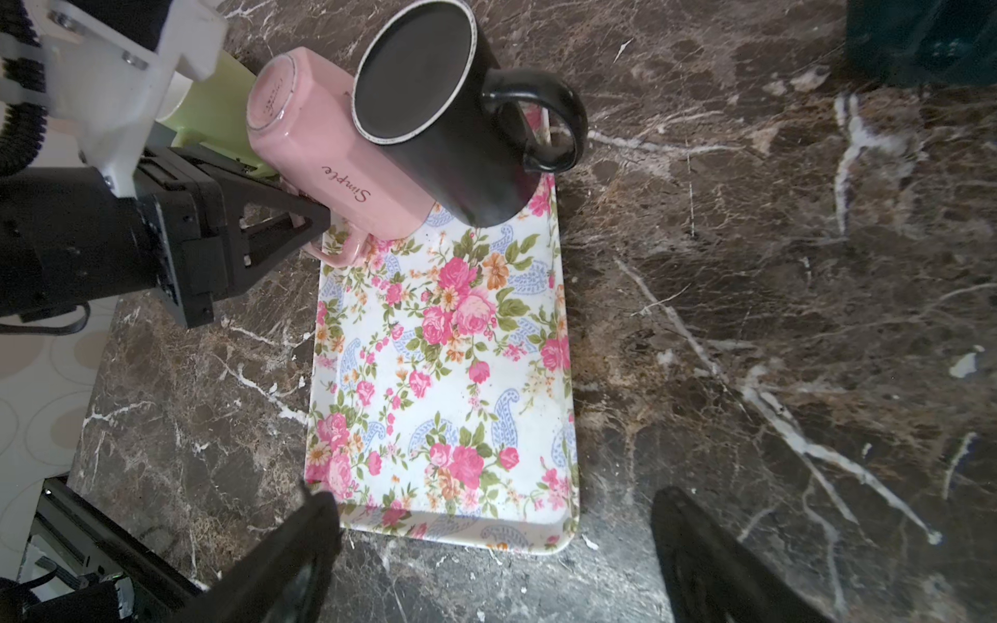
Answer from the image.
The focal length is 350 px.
Out of the black mug at (431, 124) and the pink mug at (323, 156), the one positioned closer to the gripper's fingertips is the black mug.
For the floral tray at (448, 377) to line up with the gripper, a person would need to move it in this view to the right.
Vertical direction of the pink mug at (323, 156) from the floral tray at (448, 377) in the frame: up
Relative to the floral tray at (448, 377), the black mug at (431, 124) in camera depth is closer.
